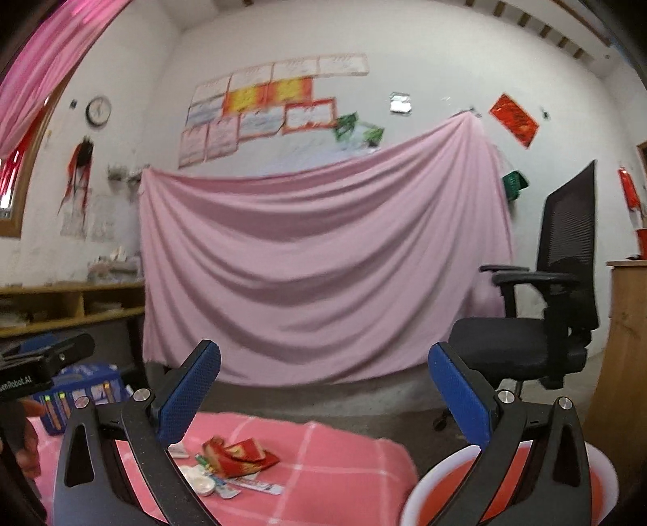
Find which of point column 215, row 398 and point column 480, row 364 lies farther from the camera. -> point column 215, row 398
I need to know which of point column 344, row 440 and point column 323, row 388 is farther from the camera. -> point column 323, row 388
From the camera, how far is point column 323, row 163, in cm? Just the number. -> 108
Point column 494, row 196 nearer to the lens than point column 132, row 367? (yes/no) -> Yes
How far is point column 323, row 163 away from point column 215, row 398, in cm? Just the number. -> 134
